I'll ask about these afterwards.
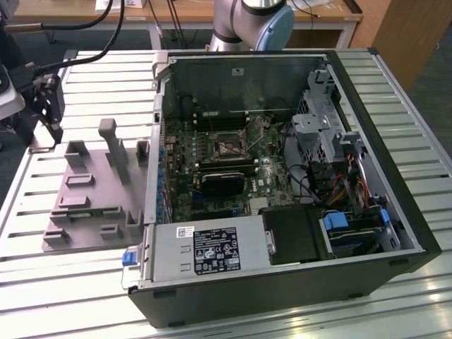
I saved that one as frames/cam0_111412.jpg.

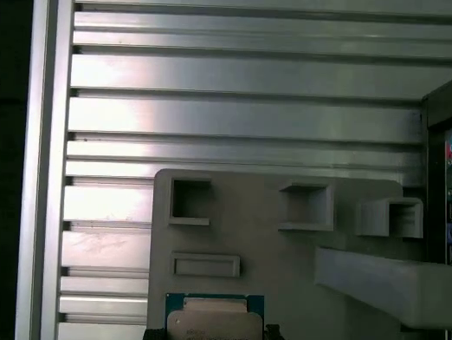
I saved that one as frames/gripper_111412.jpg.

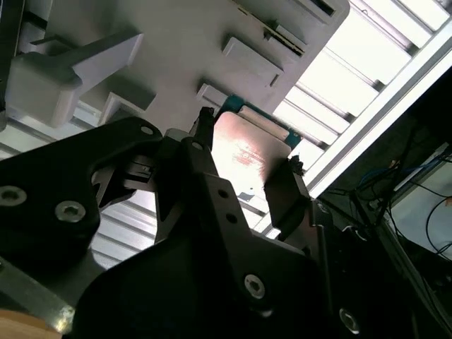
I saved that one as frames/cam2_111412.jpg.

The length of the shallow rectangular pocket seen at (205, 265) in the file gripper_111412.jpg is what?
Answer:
Probably 55 mm.
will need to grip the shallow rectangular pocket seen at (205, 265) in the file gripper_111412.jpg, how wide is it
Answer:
The shallow rectangular pocket seen at (205, 265) in the file gripper_111412.jpg: about 18 mm.
